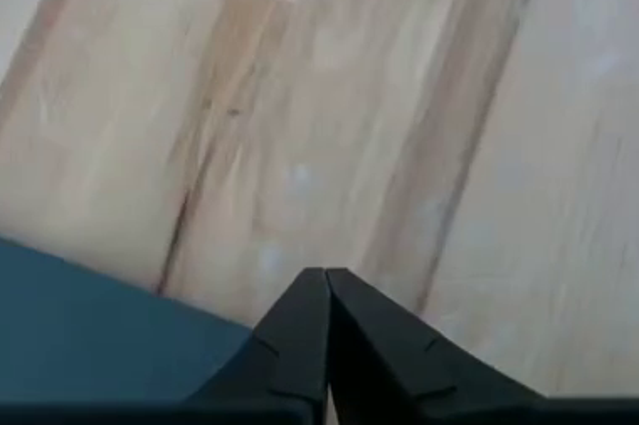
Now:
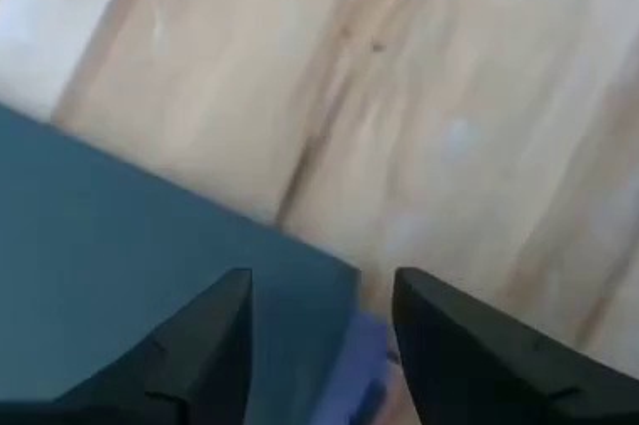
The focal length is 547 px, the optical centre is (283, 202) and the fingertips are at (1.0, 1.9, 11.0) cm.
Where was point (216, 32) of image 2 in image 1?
[97, 112]
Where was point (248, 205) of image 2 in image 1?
[140, 260]
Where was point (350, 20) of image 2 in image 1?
[210, 92]
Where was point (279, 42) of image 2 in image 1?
[153, 115]
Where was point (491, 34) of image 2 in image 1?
[319, 95]
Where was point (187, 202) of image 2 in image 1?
[87, 278]
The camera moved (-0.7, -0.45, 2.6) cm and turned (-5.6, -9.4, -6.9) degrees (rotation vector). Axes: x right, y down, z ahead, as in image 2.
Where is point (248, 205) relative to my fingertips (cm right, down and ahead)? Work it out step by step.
Same point in image 1: (140, 260)
Lens distortion: small
With the camera's turn undone = (140, 260) rotated by (5.6, 9.4, 6.9) degrees = (230, 194)
Shift in x = 230 - 248 = -18 px
Pixels from centre = 230 - 283 = -53 px
Depth = (focal length × move right - pixels from centre × move ahead) / shift = (547 × (-0.7) - (-53) × 2.6) / (-18) = (-382.9 - (-137.8)) / (-18) = -245.1 / (-18) = 13.6 cm
Right of the camera = (x - centre x) × depth / focal length = (248 - 283) × 13.6 / 547 = -0.9 cm
Down from the camera = (y - centre y) × depth / focal length = (205 - 202) × 13.6 / 547 = 0.1 cm
From the fingertips = (right, down, depth) - fingertips = (-0.9, 0.1, 13.6) - (1.0, 1.9, 11.0) = (-1.9, -1.8, 2.6) cm
Is that point where the fingertips would close? no
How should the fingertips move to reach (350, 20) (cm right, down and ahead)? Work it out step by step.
Same point in image 1: (210, 92)
Lens distortion: small
With the camera's turn undone = (210, 92) rotated by (5.6, 9.4, 6.9) degrees = (317, 33)
Shift in x = 317 - 350 = -33 px
Pixels from centre = 317 - 283 = 34 px
Depth = (focal length × move right - pixels from centre × move ahead) / shift = (547 × (-0.7) - 34 × 2.6) / (-33) = (-382.9 - 88.4) / (-33) = -471.3 / (-33) = 14.3 cm
Right of the camera = (x - centre x) × depth / focal length = (350 - 283) × 14.3 / 547 = 1.8 cm
Down from the camera = (y - centre y) × depth / focal length = (20 - 202) × 14.3 / 547 = -4.8 cm
From the fingertips = (right, down, depth) - fingertips = (1.8, -4.8, 14.3) - (1.0, 1.9, 11.0) = (0.8, -6.7, 3.3) cm
Is that point where the fingertips would close? no
